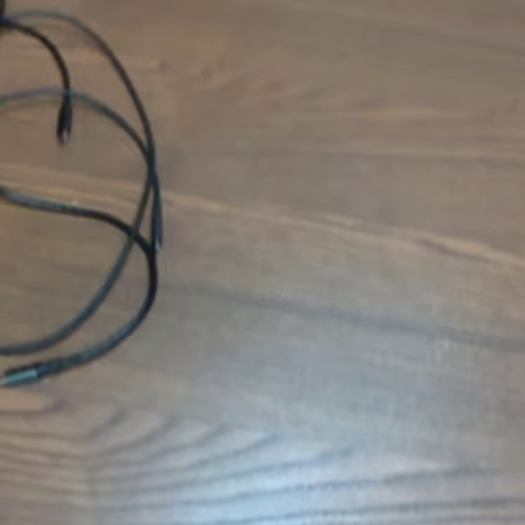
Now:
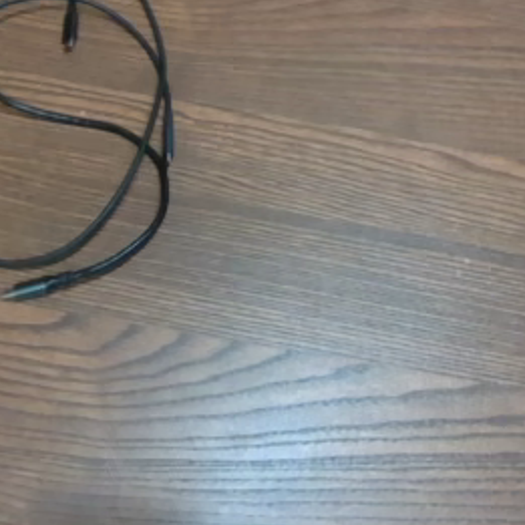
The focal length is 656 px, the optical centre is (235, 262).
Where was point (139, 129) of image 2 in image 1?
[129, 218]
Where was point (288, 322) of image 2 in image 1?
[274, 407]
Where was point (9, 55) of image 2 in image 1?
[6, 147]
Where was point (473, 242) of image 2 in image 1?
[452, 325]
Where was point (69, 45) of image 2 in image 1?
[63, 138]
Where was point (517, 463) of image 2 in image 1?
out of view
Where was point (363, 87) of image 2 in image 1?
[343, 176]
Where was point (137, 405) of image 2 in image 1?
[125, 492]
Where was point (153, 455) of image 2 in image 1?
out of view
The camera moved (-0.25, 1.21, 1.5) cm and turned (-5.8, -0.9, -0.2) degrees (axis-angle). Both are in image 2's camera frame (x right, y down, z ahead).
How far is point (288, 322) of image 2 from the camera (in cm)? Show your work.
In image 1: (274, 407)
Lens distortion: small
Without the rotation = (274, 407) rotated by (5.8, 0.9, 0.2) degrees = (283, 339)
Shift in y = 339 − 322 = 17 px
Pixels from centre = 339 − 262 = 77 px
Depth = (focal length × move down − pixels from centre × move ahead) / shift = (656 × 1.21 − 77 × 1.5) / 17 = (793.76 − 115.5) / 17 = 678.26 / 17 = 39.9 cm
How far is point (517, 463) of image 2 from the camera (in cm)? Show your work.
In image 1: out of view, so can't triangulate
Depth by eye ≈ 38.2 cm
